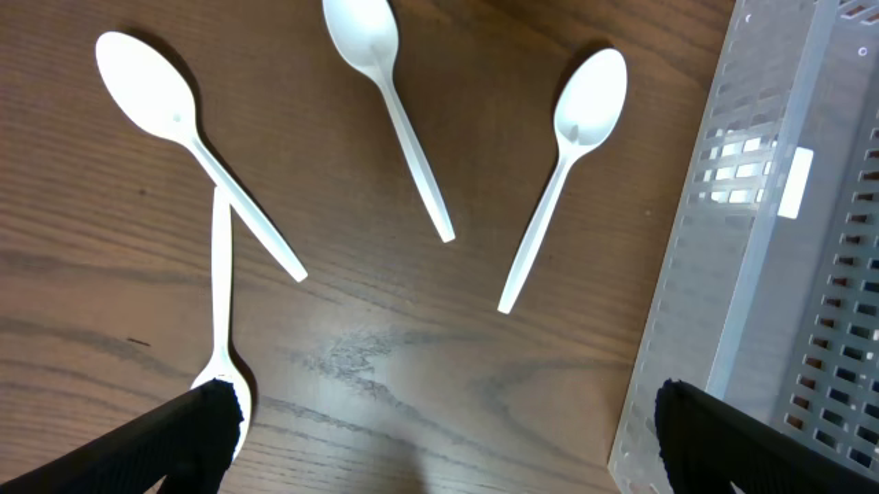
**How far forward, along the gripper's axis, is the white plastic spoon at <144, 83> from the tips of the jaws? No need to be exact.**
The white plastic spoon at <144, 83> is 8 inches ahead.

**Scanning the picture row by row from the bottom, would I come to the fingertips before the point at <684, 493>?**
No.

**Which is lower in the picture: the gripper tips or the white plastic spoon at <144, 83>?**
The gripper tips are lower in the picture.

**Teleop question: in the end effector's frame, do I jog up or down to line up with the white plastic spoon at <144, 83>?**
To aim directly at the white plastic spoon at <144, 83>, the end effector must shift, in its own frame, up.

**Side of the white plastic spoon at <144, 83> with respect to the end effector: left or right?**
Left, judging by the image.

